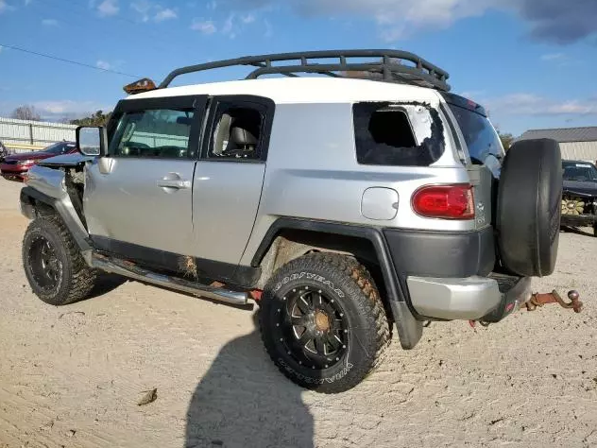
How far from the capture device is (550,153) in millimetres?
2909

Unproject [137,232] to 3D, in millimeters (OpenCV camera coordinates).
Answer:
(-1374, 76, 4100)

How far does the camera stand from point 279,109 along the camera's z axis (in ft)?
11.0

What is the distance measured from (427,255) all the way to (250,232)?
125cm

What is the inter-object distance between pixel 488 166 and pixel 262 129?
1596 millimetres

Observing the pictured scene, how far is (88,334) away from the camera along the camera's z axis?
4108mm

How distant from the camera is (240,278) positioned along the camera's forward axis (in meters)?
3.56

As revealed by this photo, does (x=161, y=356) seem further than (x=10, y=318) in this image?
No

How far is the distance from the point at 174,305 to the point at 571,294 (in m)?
3.57

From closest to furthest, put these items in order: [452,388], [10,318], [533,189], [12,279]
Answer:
[533,189], [452,388], [10,318], [12,279]

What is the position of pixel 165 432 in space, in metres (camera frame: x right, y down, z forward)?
(-0.77, 1.21, 2.79)

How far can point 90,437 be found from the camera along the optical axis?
2.72 m

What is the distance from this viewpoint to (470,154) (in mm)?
3107

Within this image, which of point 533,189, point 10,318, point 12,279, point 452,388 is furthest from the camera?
point 12,279

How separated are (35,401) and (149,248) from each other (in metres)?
1.42

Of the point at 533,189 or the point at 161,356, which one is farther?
the point at 161,356

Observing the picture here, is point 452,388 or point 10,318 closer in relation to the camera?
point 452,388

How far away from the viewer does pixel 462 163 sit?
2.80 m

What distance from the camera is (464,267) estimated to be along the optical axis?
2747 millimetres

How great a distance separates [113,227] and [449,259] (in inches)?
117

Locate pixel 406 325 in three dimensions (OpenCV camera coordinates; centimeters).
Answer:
(66, 62, 294)

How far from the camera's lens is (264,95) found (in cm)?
346

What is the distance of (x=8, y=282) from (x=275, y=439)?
4273 mm
